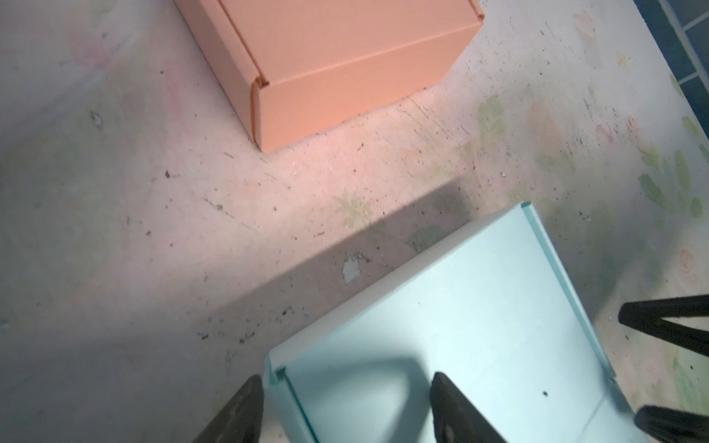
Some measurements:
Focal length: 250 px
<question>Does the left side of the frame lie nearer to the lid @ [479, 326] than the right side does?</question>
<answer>No.</answer>
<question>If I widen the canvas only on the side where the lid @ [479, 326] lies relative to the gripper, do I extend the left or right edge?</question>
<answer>Right.</answer>
